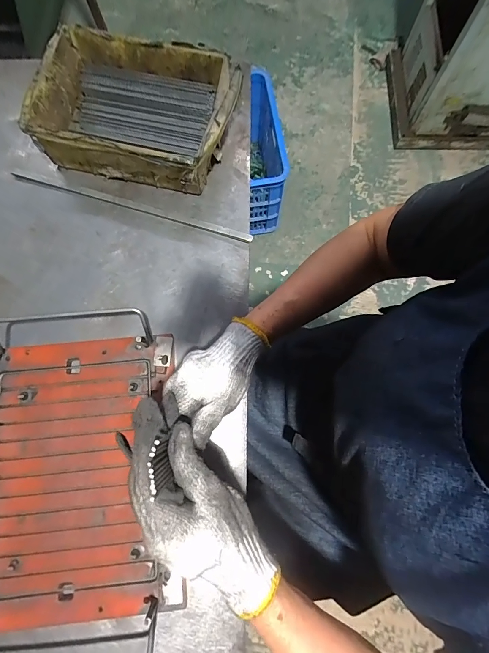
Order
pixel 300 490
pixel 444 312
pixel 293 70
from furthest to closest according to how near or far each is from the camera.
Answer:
pixel 293 70
pixel 300 490
pixel 444 312

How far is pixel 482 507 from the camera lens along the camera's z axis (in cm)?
19.9

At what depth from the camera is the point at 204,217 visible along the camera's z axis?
1.557 feet

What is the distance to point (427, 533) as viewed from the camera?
227 millimetres

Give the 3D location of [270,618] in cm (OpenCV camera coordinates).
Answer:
(1.9, 21.5, 24.9)

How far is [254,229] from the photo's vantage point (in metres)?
1.206

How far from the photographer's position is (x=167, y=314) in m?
0.451

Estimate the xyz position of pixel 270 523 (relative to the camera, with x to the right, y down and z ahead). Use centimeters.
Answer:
(3.9, 29.6, 50.8)

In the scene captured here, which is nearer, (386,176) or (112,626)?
(112,626)

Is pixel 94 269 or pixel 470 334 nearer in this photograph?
pixel 470 334

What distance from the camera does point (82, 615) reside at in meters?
0.361

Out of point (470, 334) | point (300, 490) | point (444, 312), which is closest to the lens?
point (470, 334)

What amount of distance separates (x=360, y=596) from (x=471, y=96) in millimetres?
1333

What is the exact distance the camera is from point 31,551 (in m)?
0.374

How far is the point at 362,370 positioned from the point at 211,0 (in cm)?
207.2

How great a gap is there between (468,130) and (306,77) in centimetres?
68.1

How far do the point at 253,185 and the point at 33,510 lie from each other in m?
0.900

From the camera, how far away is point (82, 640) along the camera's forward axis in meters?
0.367

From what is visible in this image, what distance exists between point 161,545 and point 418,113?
4.733 feet

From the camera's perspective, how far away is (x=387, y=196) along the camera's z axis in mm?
1240

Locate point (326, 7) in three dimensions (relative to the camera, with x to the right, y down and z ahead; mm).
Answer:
(361, -1397, 1482)

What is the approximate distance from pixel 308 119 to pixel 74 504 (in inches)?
57.99

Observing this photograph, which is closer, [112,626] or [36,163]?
[112,626]
